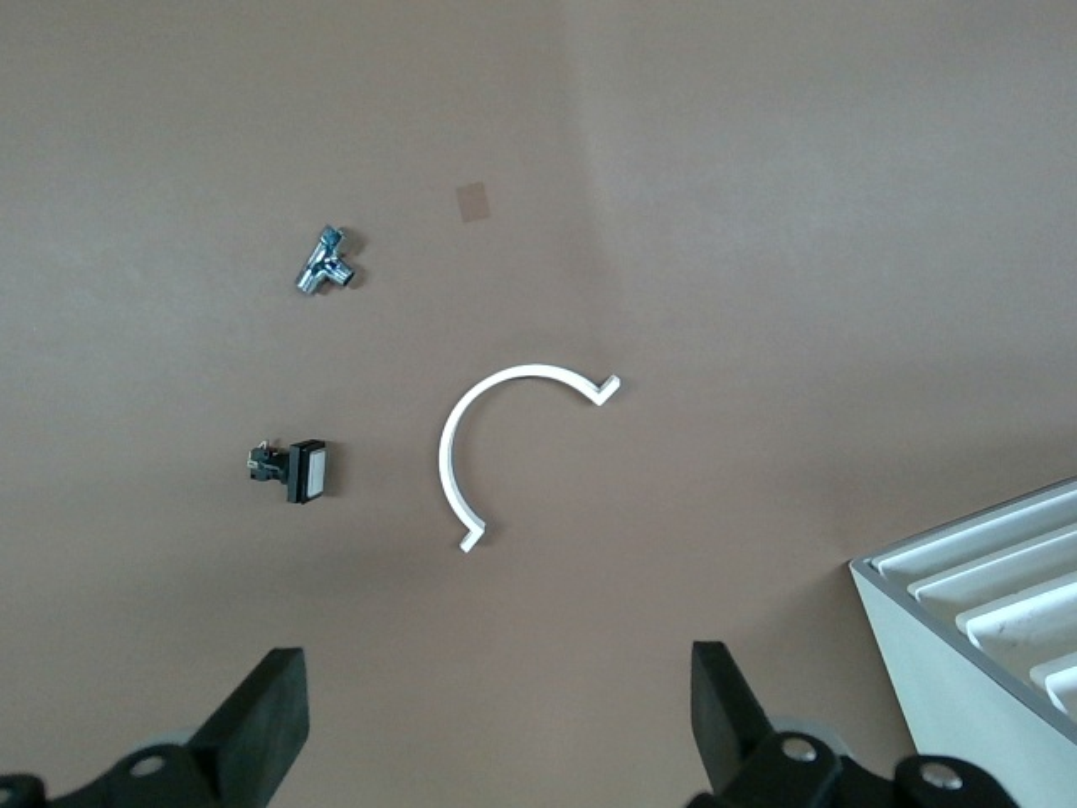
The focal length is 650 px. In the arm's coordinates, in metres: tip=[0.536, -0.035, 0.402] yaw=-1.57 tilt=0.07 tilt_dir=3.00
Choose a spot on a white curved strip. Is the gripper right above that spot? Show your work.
White curved strip: at (596, 394)
Where the gripper would land: (536, 411)
Gap right in the image ≈ 0.051 m
Gap up in the image ≈ 0.016 m
Image right, in the arm's axes = (cos(yaw), sin(yaw)) = (cos(-1.57), sin(-1.57)) = (0.001, -1.000)
Image up, in the arm's axes = (-sin(yaw), cos(yaw)) = (1.000, 0.001)
Move = gap right * image right + gap up * image up = 0.051 * (0.001, -1.000) + 0.016 * (1.000, 0.001) = (0.016, -0.051) m
Goal = tip + move = (0.536, -0.035) + (0.016, -0.051) = (0.552, -0.086) m
Length of the move = sqrt(0.016^2 + (-0.051)^2) = 0.053 m
Lined up (within 0.02 m)? 0.053 >= 0.02, so no
